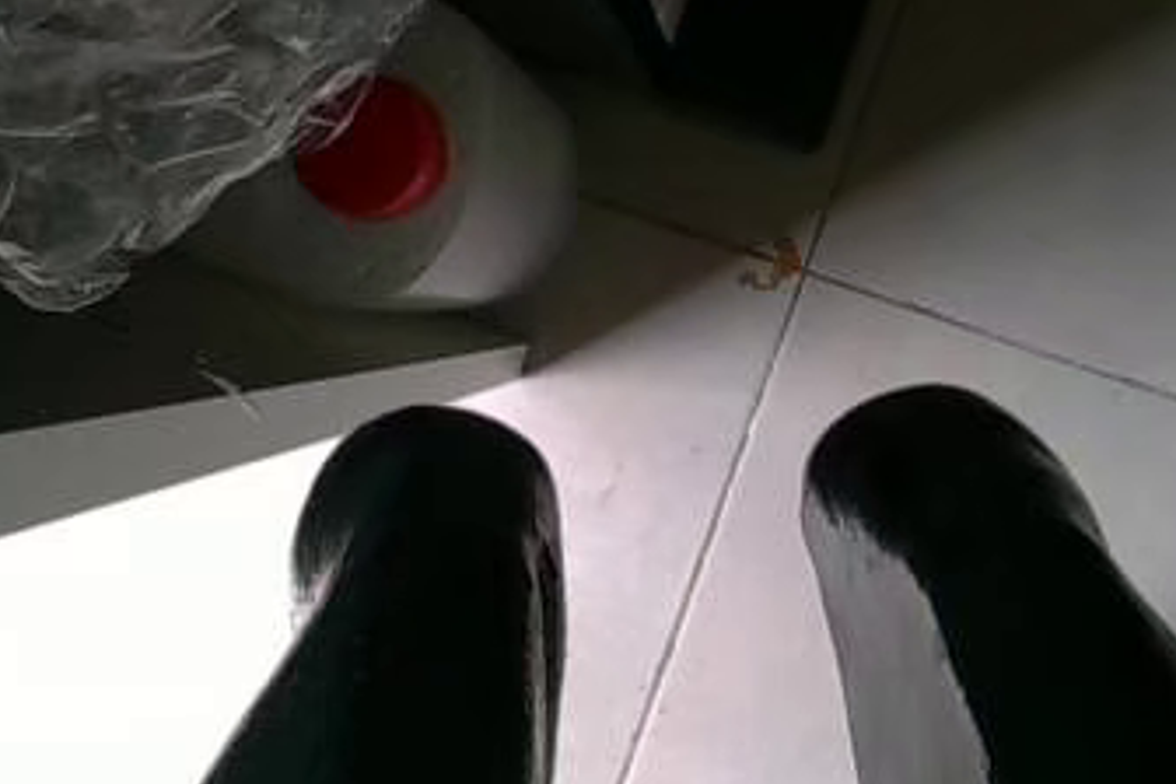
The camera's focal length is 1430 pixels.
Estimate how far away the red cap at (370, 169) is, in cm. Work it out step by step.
Physical size: about 4.2 cm
Endpoints: (329, 209), (435, 108)
Apparent size = sqrt((435 - 329)^2 + (209 - 108)^2) = 146 px
Depth = focal length * physical size / apparent size = 1430 * 4.2 / 146 = 41.1 cm
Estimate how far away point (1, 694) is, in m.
0.717
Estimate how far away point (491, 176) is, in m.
0.453
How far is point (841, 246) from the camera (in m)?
0.629
